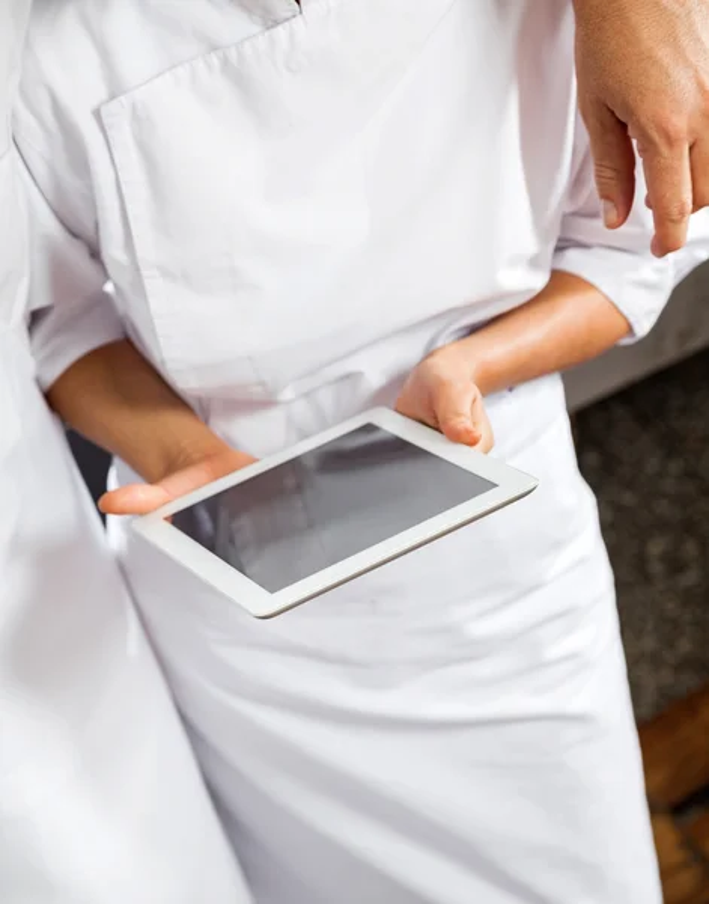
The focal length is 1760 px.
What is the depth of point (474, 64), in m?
1.16
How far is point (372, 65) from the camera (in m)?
1.14
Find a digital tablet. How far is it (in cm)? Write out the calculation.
Position in the image: (330, 511)
Edges: (164, 553), (532, 478)
Apparent size = sqrt((532 - 164)^2 + (553 - 478)^2) = 376 px
Actual size ≈ 24.0 cm
Depth = focal length * actual size / apparent size = 1760 * 24.0 / 376 = 112.3 cm
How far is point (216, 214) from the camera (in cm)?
114.8
